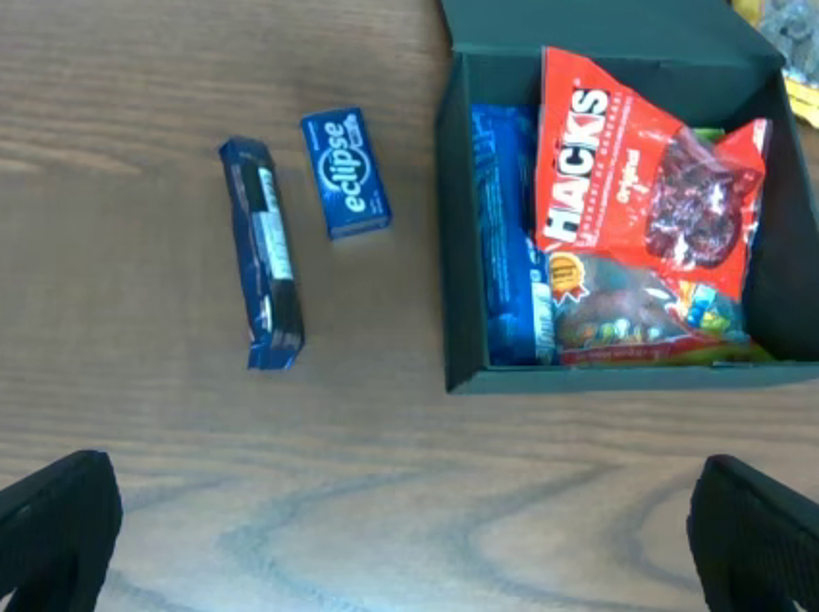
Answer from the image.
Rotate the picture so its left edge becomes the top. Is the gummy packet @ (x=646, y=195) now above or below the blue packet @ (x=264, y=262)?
Below

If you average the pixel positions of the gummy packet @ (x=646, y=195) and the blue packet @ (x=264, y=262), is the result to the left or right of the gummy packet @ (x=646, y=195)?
Left

